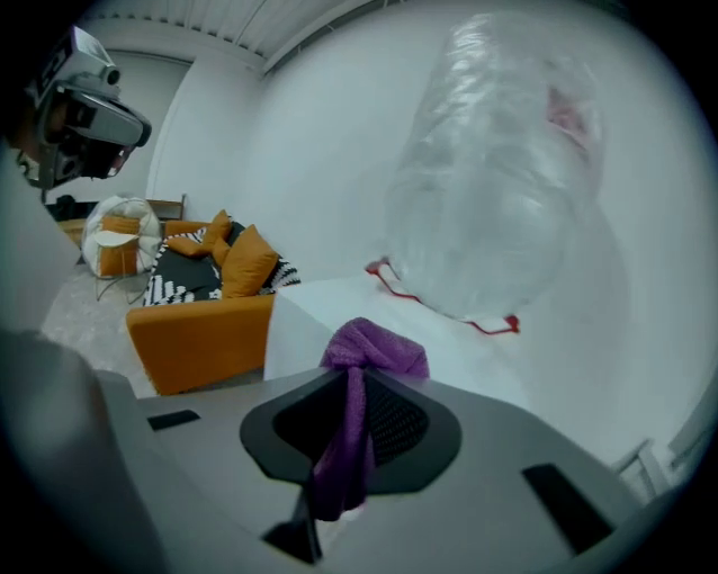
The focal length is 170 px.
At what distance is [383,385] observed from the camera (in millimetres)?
88

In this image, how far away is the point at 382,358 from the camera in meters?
0.105

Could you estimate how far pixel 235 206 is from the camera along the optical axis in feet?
4.462

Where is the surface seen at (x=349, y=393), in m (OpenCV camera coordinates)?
(-0.007, 0.071, 0.103)

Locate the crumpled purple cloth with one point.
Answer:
(375,344)

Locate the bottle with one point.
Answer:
(494, 190)

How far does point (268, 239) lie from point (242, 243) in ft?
0.535

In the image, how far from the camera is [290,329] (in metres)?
0.170

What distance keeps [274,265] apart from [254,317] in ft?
0.822

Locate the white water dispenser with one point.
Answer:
[325,310]

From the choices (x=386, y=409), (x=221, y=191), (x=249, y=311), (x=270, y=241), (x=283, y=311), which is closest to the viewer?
(x=386, y=409)

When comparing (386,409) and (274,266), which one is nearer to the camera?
(386,409)

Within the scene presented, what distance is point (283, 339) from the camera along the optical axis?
18.0 cm

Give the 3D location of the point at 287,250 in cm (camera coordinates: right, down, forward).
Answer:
(-36.9, -18.8, 82.9)

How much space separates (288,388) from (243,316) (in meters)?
0.671

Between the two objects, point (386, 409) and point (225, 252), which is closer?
point (386, 409)

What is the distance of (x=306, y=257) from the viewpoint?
74.2 centimetres

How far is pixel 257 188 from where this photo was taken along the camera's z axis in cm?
105.3

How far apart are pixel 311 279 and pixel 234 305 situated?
1.090ft

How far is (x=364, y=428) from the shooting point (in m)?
0.097
